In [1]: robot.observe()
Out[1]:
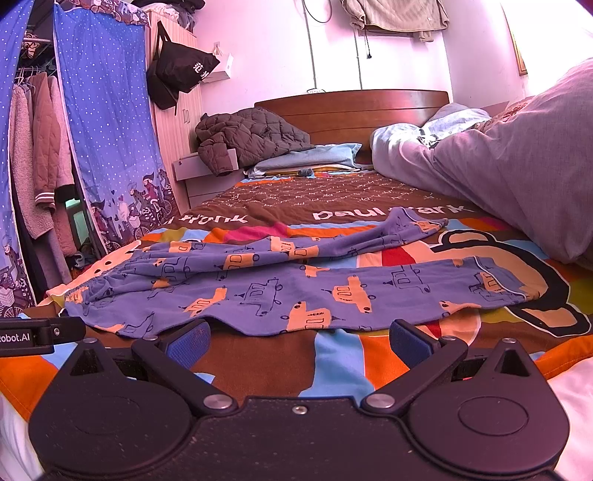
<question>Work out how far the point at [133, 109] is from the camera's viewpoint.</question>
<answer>1.033 m</answer>
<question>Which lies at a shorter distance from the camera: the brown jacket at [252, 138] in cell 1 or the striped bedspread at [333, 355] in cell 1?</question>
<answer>The striped bedspread</answer>
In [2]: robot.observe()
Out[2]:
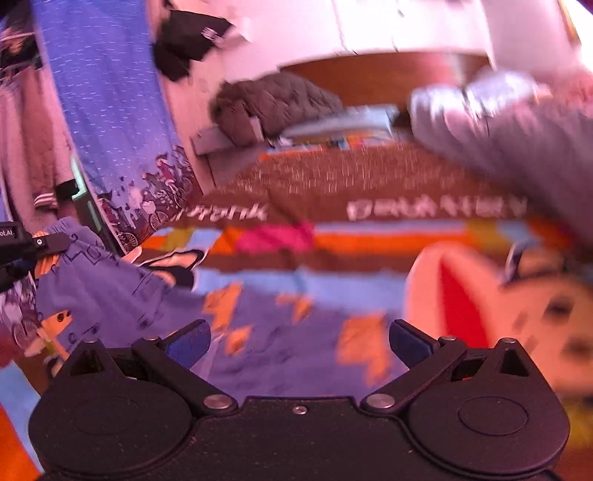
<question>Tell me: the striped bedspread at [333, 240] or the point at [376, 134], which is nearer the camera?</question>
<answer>The striped bedspread at [333, 240]</answer>
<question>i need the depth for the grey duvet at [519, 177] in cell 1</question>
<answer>0.346 m</answer>
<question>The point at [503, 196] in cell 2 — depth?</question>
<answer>0.479 m</answer>
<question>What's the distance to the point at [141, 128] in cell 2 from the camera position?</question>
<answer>0.954 m</answer>
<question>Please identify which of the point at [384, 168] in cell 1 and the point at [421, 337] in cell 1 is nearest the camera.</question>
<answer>The point at [421, 337] in cell 1</answer>
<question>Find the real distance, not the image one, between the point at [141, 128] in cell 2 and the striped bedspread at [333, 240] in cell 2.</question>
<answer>1.032 m</answer>
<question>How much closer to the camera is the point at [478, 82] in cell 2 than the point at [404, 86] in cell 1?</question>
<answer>0.625 m</answer>
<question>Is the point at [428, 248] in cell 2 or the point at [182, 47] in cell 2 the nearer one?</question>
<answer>The point at [428, 248] in cell 2</answer>
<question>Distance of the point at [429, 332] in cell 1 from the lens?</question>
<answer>0.226 m</answer>
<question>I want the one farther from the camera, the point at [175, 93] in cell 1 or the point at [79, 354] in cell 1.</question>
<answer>The point at [175, 93] in cell 1</answer>
